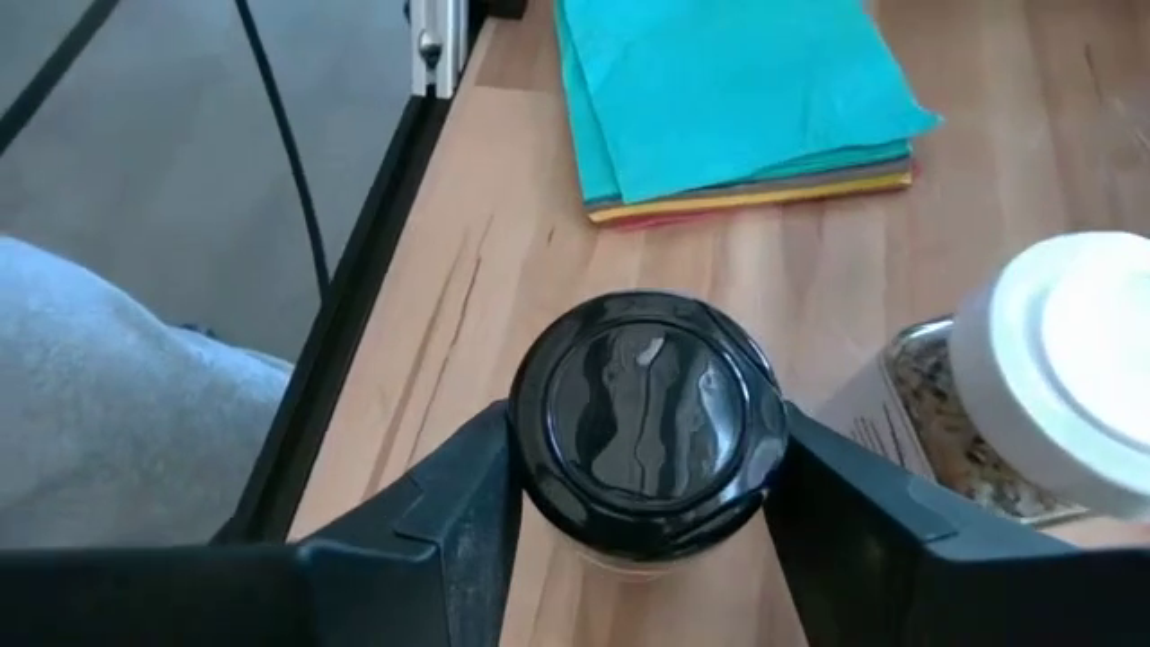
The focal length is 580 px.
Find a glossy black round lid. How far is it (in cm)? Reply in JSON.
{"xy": [649, 432], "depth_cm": 8.7}
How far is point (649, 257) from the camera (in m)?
0.225
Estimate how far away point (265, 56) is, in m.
1.445
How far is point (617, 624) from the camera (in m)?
0.173
